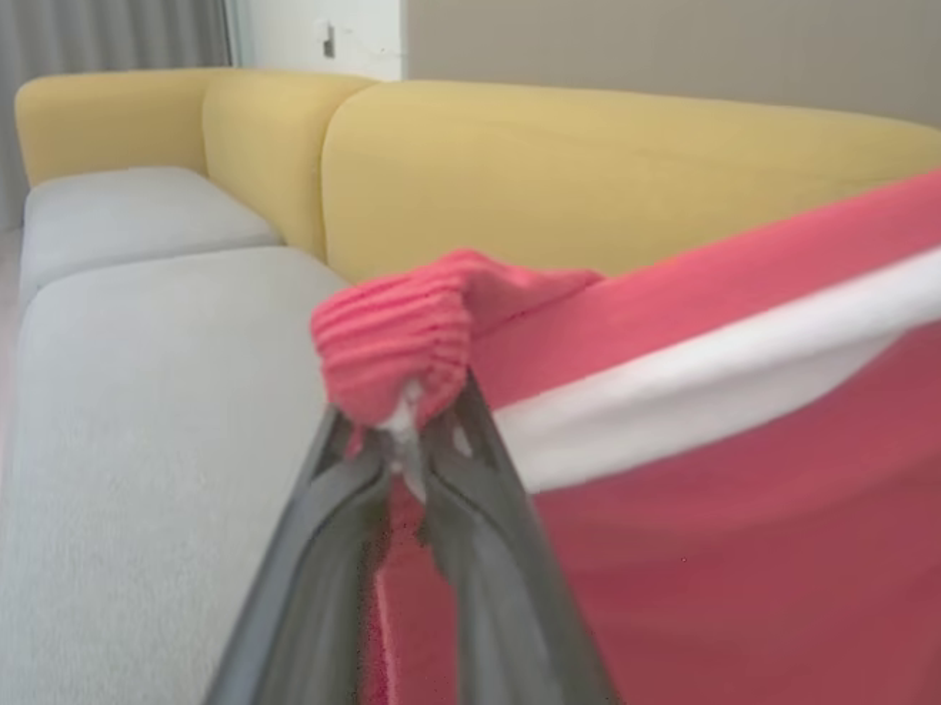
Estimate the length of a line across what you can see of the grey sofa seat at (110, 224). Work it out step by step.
True size: about 55.8 cm
Edge pixels: (23, 246), (230, 196)
Size in pixels = sqrt((230 - 23)^2 + (246 - 196)^2) = 213 px
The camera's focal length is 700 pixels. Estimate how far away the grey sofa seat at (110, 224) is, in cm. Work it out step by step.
Distance from the camera = focal length * true size / size in pixels = 700 * 55.8 / 213 = 183.4 cm
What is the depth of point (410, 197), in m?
1.094
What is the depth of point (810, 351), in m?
0.121
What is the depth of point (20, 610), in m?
0.549
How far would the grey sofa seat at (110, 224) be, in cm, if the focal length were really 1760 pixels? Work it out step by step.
Distance from the camera = focal length * true size / size in pixels = 1760 * 55.8 / 213 = 461.1 cm
